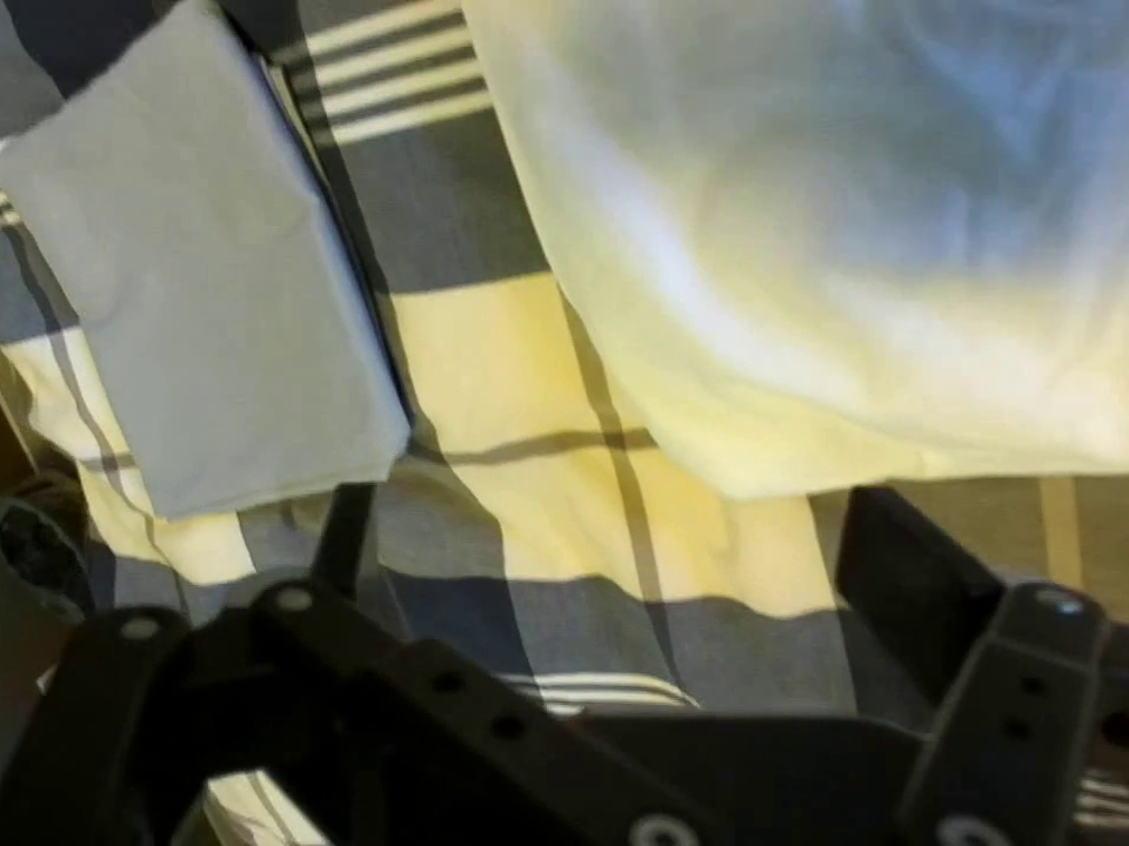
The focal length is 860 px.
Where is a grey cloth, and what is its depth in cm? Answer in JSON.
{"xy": [154, 180], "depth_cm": 38.7}
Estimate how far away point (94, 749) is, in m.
0.09
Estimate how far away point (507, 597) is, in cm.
42.7
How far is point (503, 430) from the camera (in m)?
0.36
